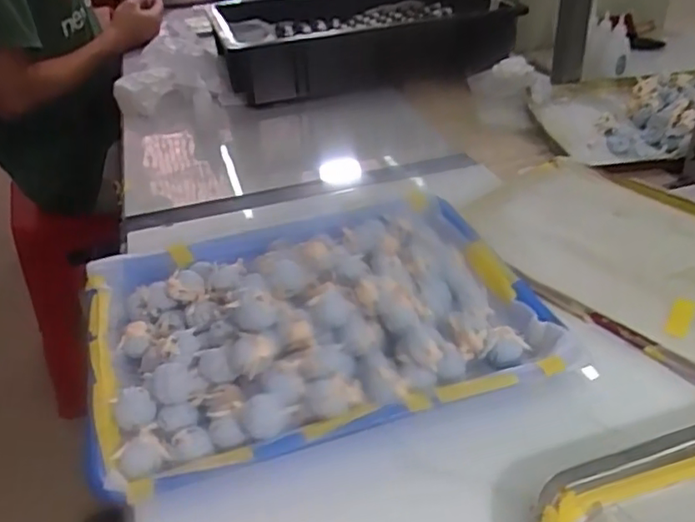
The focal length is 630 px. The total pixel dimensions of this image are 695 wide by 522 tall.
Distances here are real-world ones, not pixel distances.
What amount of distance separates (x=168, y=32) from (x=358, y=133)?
0.388 m

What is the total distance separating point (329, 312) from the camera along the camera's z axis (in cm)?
43.7

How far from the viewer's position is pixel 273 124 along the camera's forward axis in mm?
958

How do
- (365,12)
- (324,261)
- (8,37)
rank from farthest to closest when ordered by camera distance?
(365,12) > (8,37) > (324,261)

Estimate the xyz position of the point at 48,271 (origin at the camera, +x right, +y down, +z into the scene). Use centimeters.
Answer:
(-64.1, 2.3, 134.0)

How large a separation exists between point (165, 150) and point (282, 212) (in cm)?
41.8

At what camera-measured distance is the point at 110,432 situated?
0.402 meters

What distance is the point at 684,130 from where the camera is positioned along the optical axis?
2.378ft

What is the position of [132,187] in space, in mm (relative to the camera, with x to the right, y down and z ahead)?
(-380, -130, 1105)

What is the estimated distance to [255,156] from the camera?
3.291ft

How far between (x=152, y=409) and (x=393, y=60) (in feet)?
2.326

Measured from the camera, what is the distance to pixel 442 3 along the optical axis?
4.020 feet

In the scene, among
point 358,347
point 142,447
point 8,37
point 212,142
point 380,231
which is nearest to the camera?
point 142,447

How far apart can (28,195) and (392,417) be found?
3.622 feet

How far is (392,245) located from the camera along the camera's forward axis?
21.98 inches

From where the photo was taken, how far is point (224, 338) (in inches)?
17.32

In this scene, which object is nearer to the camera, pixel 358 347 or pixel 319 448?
pixel 319 448

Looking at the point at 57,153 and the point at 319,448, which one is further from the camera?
the point at 57,153

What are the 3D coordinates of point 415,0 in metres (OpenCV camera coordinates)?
(0.129, -0.489, 1.181)

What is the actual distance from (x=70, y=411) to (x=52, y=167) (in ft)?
2.048

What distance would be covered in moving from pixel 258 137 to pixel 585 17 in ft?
1.911

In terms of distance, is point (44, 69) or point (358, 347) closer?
point (358, 347)

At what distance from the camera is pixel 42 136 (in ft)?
3.734
